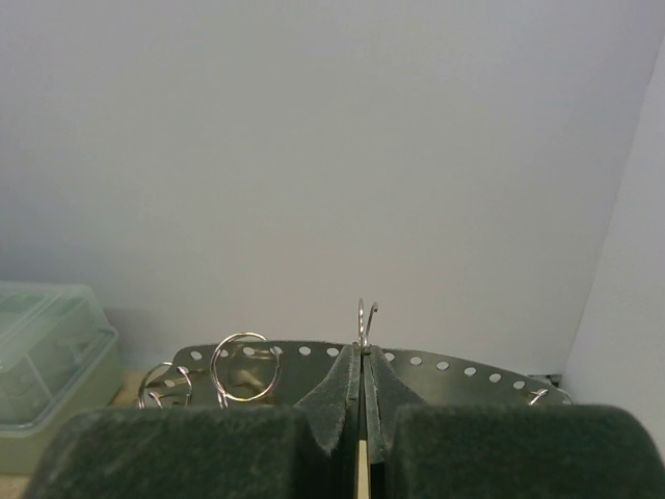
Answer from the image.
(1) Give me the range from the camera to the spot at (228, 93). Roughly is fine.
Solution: around 63 centimetres
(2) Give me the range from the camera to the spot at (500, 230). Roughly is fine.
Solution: around 68 centimetres
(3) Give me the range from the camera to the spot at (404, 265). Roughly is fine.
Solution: around 73 centimetres
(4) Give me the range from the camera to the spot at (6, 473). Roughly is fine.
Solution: around 67 centimetres
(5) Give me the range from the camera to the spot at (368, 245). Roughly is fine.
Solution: around 72 centimetres
